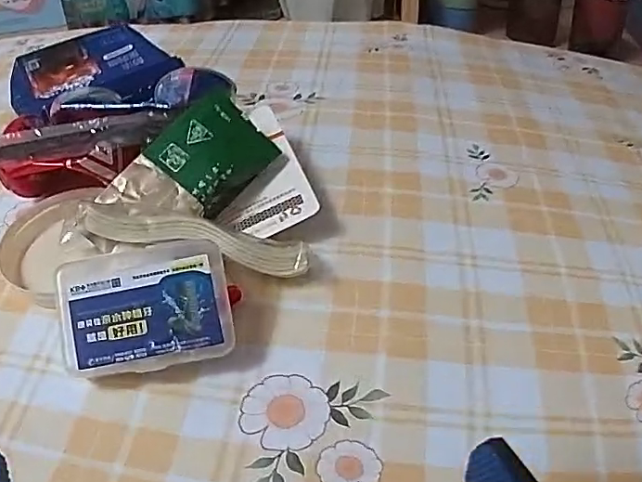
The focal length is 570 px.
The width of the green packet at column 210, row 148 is 5.4 cm.
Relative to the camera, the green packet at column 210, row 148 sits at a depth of 30.5 cm.
